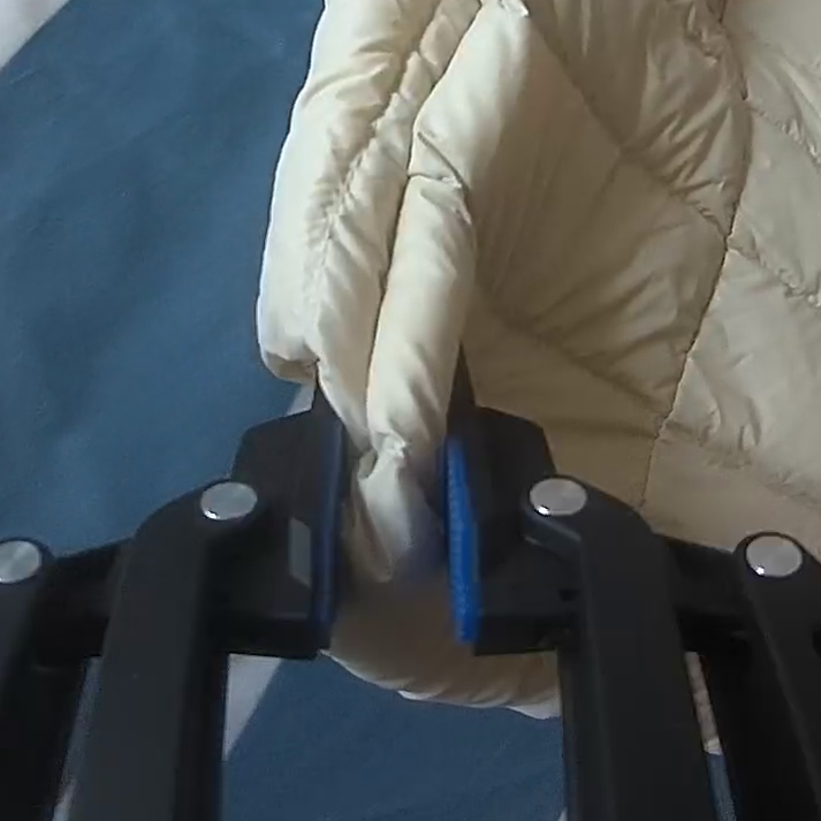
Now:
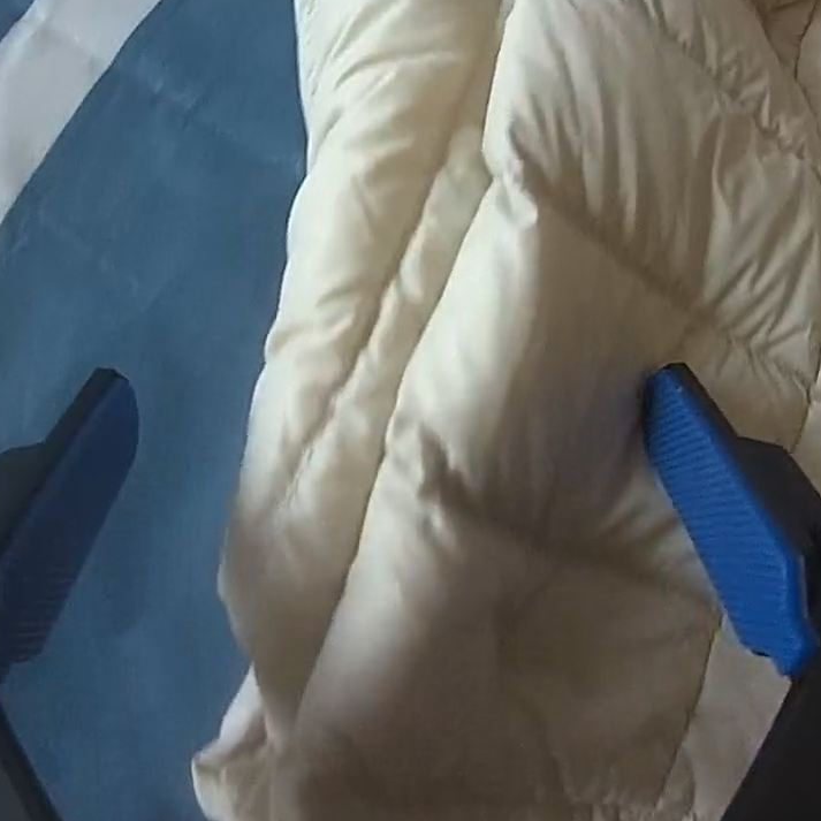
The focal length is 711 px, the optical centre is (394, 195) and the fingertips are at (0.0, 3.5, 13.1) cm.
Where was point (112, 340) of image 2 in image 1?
[95, 165]
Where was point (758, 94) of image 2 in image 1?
[686, 5]
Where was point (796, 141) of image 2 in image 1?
[714, 49]
